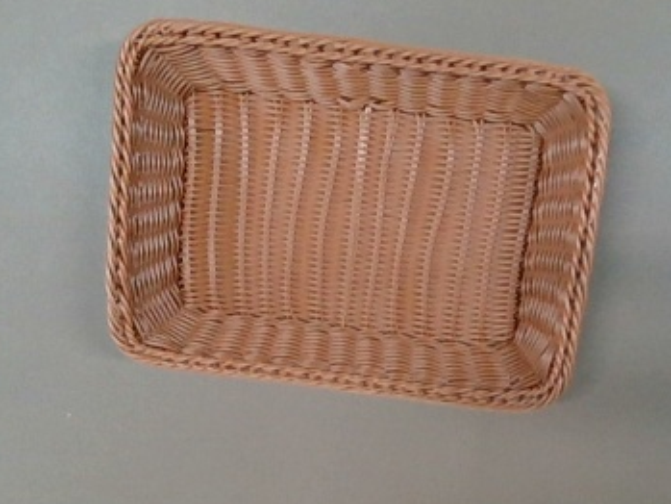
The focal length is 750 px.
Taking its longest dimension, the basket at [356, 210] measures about 346 millimeters.
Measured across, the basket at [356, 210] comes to 239 millimeters.
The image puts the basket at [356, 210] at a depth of 587 millimeters.
